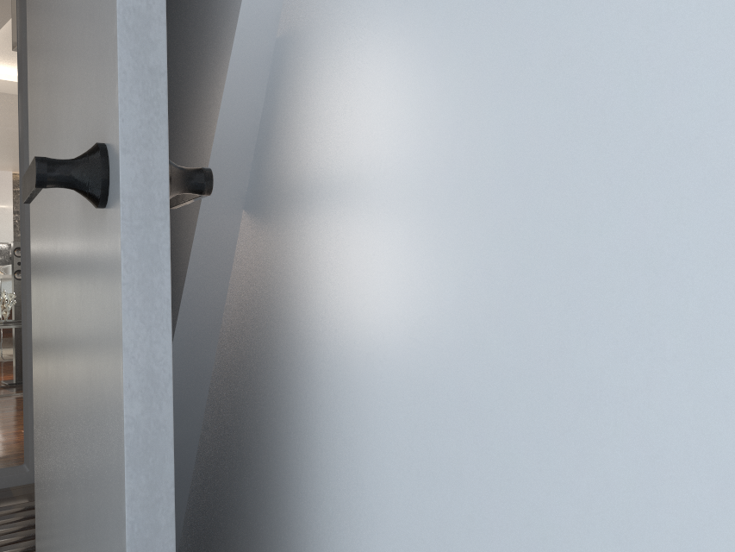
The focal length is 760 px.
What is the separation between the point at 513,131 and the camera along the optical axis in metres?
0.46

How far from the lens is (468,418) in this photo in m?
0.51

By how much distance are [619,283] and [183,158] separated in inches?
27.7

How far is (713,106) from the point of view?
0.33 metres

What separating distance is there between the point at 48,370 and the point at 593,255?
1.04 metres

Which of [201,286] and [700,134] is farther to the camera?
[201,286]

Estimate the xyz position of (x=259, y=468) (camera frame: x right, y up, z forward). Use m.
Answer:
(-0.13, -0.23, 0.91)

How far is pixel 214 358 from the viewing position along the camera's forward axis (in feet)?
3.52

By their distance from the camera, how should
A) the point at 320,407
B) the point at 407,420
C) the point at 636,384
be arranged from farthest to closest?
1. the point at 320,407
2. the point at 407,420
3. the point at 636,384

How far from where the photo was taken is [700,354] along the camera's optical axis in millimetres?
338

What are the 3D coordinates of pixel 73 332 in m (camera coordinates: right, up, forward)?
(-0.35, -0.07, 0.95)

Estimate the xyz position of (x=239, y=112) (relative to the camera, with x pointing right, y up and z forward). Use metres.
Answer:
(-0.14, 0.18, 0.87)

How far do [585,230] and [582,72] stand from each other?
0.09 meters

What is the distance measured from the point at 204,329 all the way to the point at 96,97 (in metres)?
0.36

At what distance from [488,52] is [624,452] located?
26 cm

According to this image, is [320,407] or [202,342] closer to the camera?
[320,407]

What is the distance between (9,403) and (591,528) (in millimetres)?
3541

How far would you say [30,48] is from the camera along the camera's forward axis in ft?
4.71

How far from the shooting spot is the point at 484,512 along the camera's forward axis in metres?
0.50

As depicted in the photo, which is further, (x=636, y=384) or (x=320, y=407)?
(x=320, y=407)

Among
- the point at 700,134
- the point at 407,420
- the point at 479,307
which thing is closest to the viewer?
the point at 700,134

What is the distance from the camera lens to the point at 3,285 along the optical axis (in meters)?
3.49

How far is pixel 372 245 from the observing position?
0.64m
